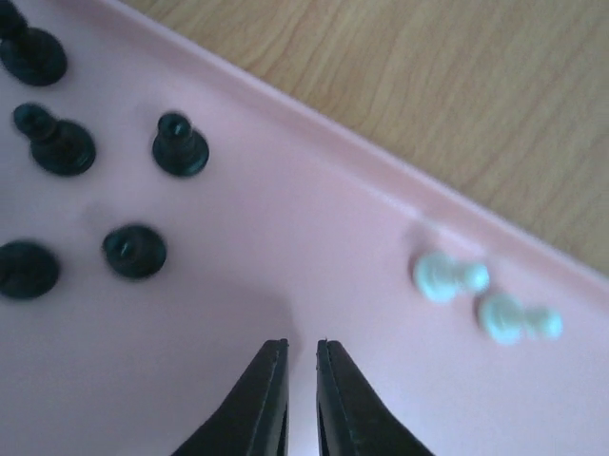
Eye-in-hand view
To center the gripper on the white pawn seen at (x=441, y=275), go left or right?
right
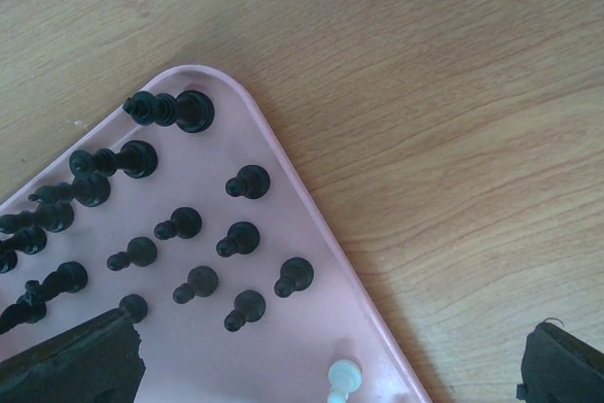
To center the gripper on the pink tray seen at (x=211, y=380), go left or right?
left
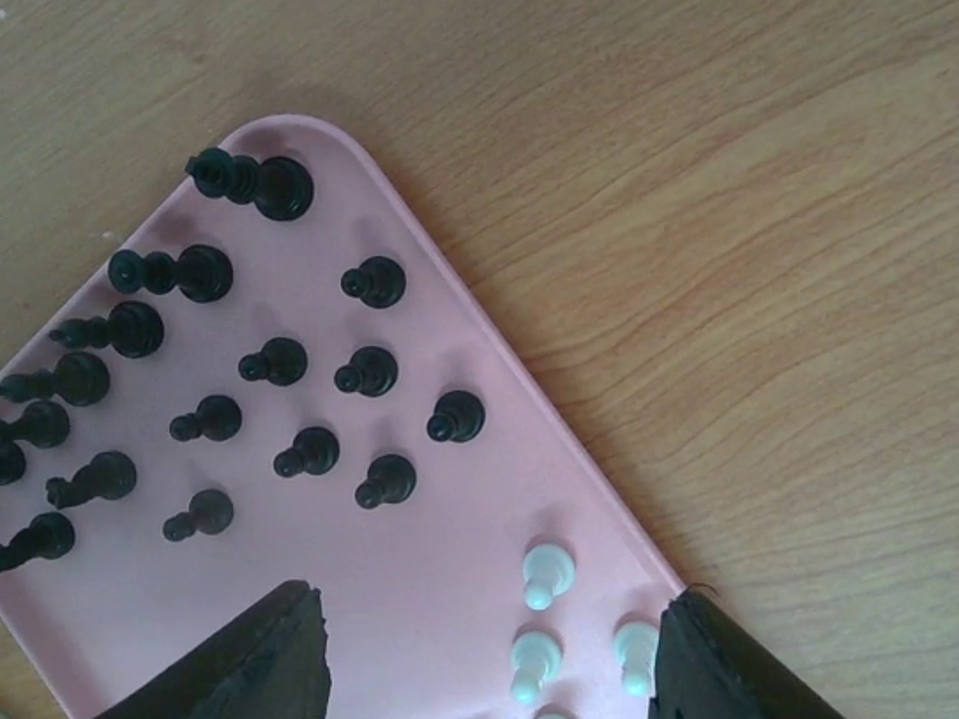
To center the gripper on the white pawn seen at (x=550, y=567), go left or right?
right
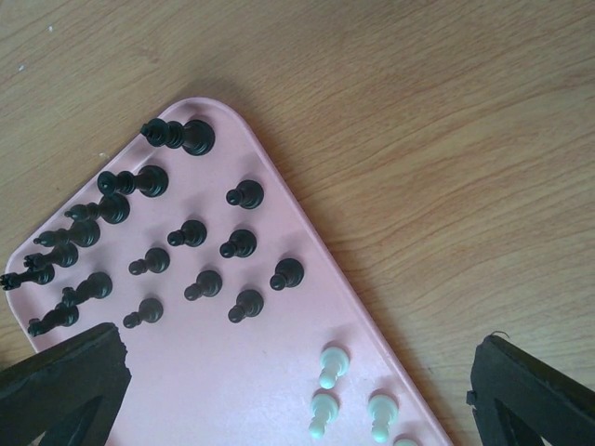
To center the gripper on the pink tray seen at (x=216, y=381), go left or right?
left
